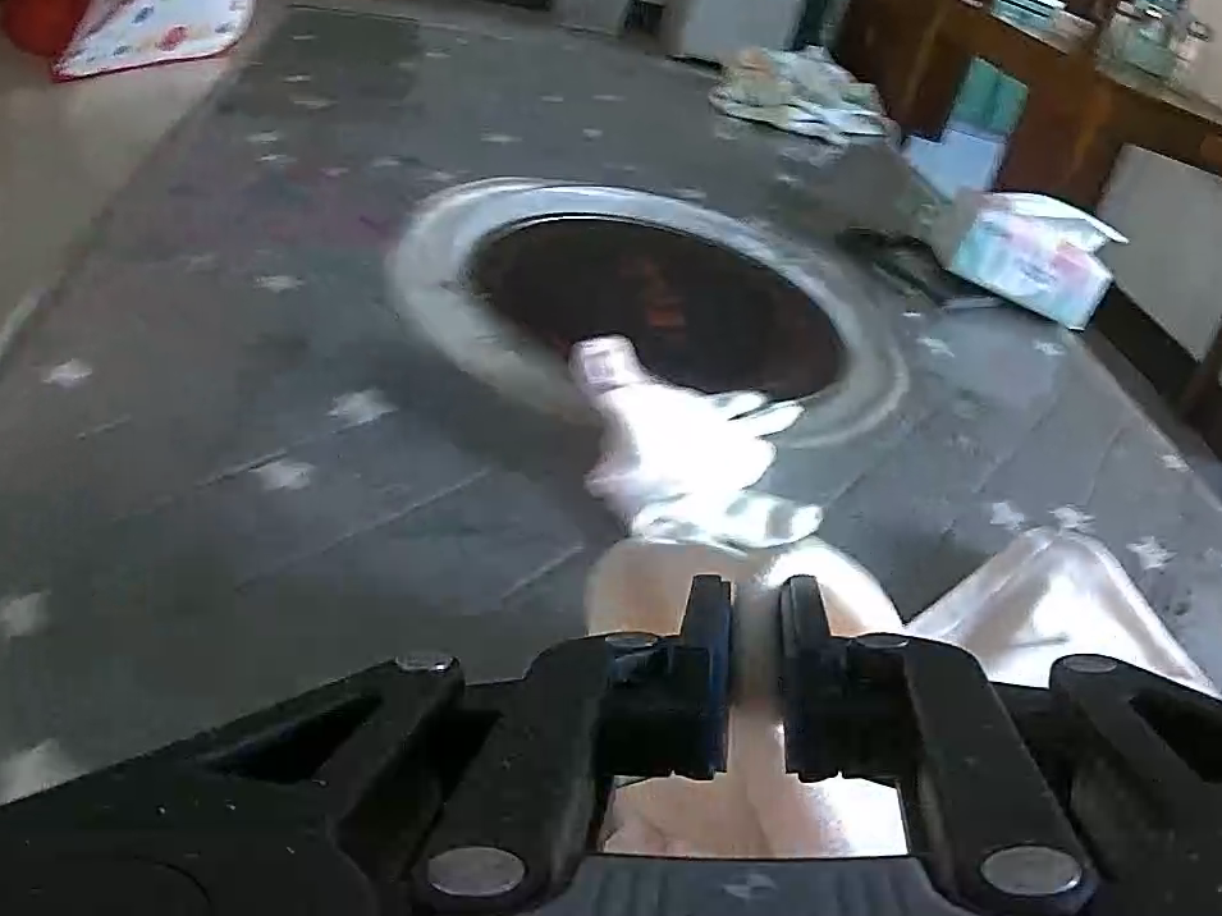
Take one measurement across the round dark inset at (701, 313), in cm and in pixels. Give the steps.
Real size ≈ 23.5 cm
Edges: (471, 258), (844, 348)
Apparent size = √((844 - 471)² + (348 - 258)²) = 384 px
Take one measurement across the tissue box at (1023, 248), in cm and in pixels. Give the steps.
Real size ≈ 8.5 cm
Edges: (1002, 296), (1047, 198)
Apparent size = √((1047 - 1002)² + (296 - 198)²) = 108 px
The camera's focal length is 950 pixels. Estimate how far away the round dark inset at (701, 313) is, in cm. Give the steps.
Distance from the camera = focal length · real size / apparent size = 950 · 23.5 / 384 = 58.1 cm
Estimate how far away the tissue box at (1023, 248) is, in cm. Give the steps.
Distance from the camera = focal length · real size / apparent size = 950 · 8.5 / 108 = 74.8 cm
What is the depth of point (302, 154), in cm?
59.8
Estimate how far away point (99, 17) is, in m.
2.143
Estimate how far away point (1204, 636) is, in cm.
43.2
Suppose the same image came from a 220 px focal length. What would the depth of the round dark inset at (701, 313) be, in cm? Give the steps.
Distance from the camera = focal length · real size / apparent size = 220 · 23.5 / 384 = 13.5 cm
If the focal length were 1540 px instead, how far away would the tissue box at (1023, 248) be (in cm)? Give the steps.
Distance from the camera = focal length · real size / apparent size = 1540 · 8.5 / 108 = 121.2 cm
